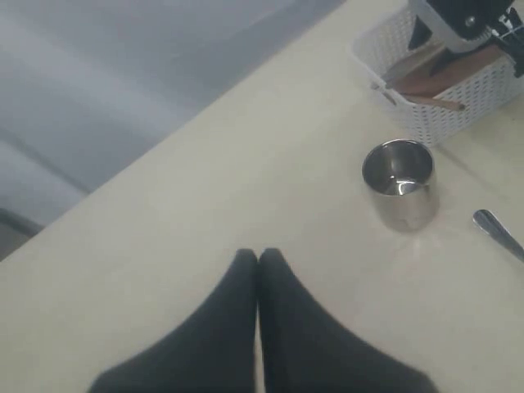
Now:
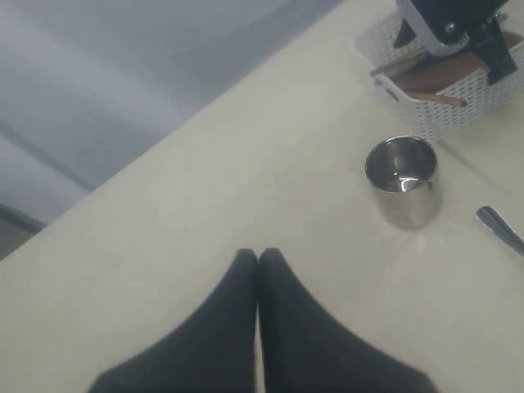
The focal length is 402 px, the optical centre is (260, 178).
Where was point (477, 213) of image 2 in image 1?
[474, 216]
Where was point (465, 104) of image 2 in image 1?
[462, 107]
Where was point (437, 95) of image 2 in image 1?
[435, 99]
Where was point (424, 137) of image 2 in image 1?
[421, 140]
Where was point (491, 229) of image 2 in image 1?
[488, 232]
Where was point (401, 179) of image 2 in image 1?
[398, 182]
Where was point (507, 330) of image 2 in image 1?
[504, 333]
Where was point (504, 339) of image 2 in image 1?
[501, 342]
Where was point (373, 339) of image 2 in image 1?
[370, 342]
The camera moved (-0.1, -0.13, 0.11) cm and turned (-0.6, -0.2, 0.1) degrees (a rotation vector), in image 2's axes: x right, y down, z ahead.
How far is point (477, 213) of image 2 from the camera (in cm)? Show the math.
Match in image 1: (474, 216)
Lens distortion: small
With the camera's turn undone = (474, 216) rotated by (0.6, 0.2, -0.1) degrees = (476, 211)
Shift in y = 211 − 213 = -2 px, too small to triangulate
Depth by eye ≈ 38.7 cm
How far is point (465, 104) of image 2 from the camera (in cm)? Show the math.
Match in image 1: (462, 107)
Lens distortion: small
With the camera's turn undone = (462, 107) rotated by (0.6, 0.2, -0.1) degrees = (464, 102)
Shift in y = 102 − 104 = -2 px, too small to triangulate
Depth by eye ≈ 40.4 cm
